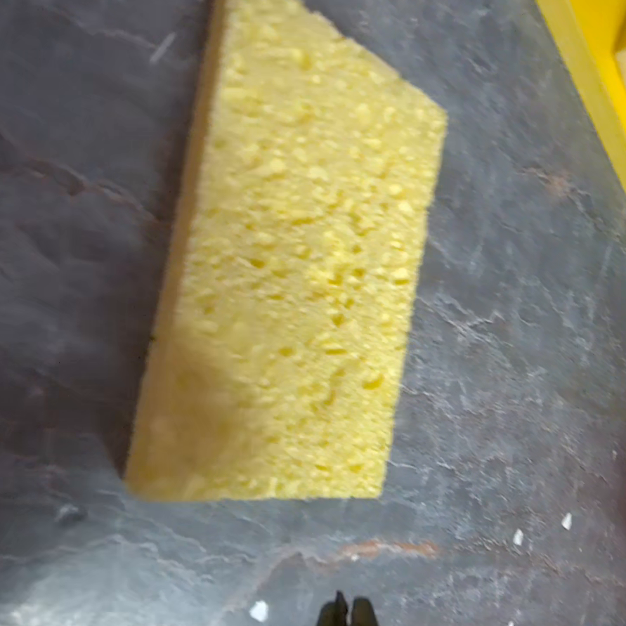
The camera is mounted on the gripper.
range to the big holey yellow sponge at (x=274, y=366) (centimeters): 12.4
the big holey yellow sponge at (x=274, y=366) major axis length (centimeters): 11.8
